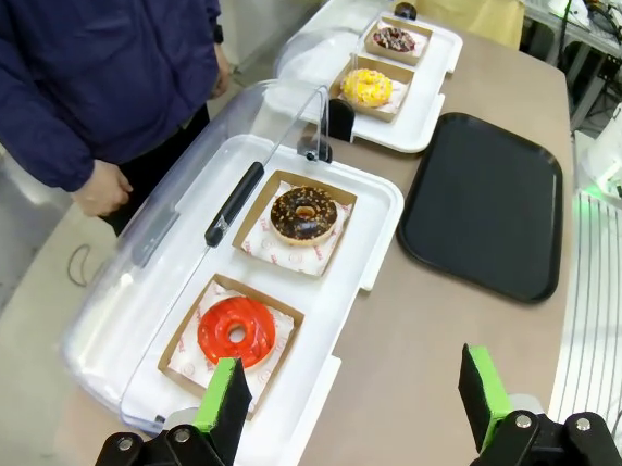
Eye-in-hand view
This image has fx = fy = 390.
Query: The surface at (62,379) is how far from the red-glazed donut near (236,331) (cm)? Roughly is fine. Reply in plain English.
Result: Straight-line distance, the red-glazed donut near (236,331) to the surface at (62,379): 121 cm.
Query: I want to know how far the red-glazed donut near (236,331) is from the camera. Report lengths in cm. Roughly is fine. Use a full sentence.
Result: The camera sees the red-glazed donut near (236,331) at a depth of 46 cm.
Query: Please report the distance between the lens and the surface at (62,379). Report lengths in cm. Roughly is fine. Use a full sentence.
Result: Judging by eye, the surface at (62,379) is 121 cm from the camera.
Query: Tell me the depth offset from the surface at (100,373) to the surface at (557,173). Report lengths in cm. Roughly is fine. Use a full sentence.
Result: Along the depth axis, the surface at (557,173) lies beyond the surface at (100,373) by 19 cm.
Query: how much farther is the surface at (600,362) compared to the surface at (372,417)
Report lengths in cm. Roughly is fine. Use a full sentence.
Result: With the surface at (372,417) set to zero depth, the surface at (600,362) sits at 13 cm.
Query: What depth does the camera see the surface at (535,83) at (cm)? Roughly is fine. Use a full sentence.
Result: Judging by eye, the surface at (535,83) is 80 cm from the camera.
Query: Given 40 cm, is the surface at (384,118) nearer the camera than that?
Result: No
Query: The surface at (384,118) is how far from the surface at (600,362) (cm)? Roughly is fine. Use a full sentence.
Result: The distance from the surface at (600,362) to the surface at (384,118) is 61 cm.
